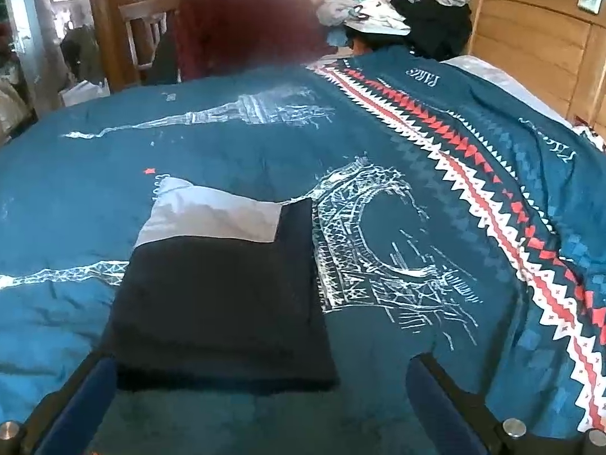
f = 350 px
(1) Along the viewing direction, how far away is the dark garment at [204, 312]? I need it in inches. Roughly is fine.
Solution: It's roughly 16 inches from the lens.
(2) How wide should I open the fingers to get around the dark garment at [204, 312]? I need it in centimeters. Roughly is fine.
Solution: My estimate is 26 centimeters.
